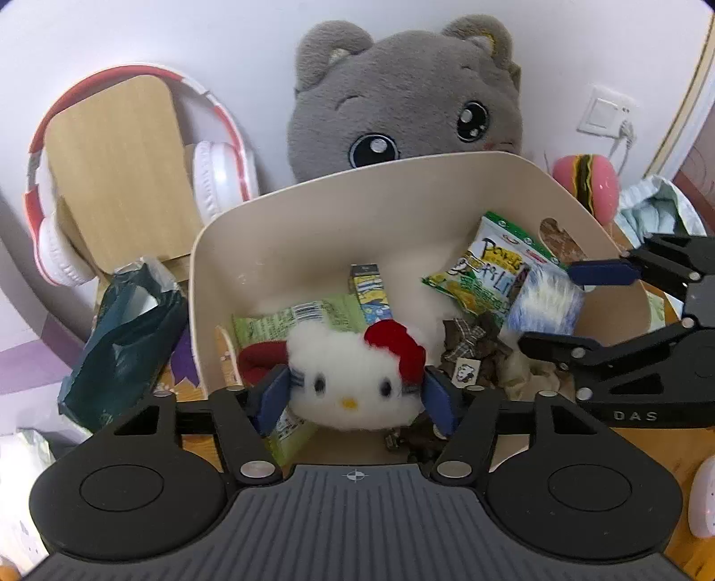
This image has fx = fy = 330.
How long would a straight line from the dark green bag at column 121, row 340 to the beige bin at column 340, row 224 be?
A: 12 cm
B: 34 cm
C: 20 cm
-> C
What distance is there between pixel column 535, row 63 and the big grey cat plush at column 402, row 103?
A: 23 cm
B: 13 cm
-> A
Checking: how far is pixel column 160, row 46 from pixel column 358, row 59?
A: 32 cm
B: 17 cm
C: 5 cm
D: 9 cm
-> B
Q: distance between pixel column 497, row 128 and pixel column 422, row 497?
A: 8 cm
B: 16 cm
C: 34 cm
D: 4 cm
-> C
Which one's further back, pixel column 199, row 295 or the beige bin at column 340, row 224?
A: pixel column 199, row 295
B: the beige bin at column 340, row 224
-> B
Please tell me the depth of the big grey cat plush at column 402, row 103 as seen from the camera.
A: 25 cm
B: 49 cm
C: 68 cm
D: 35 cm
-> A
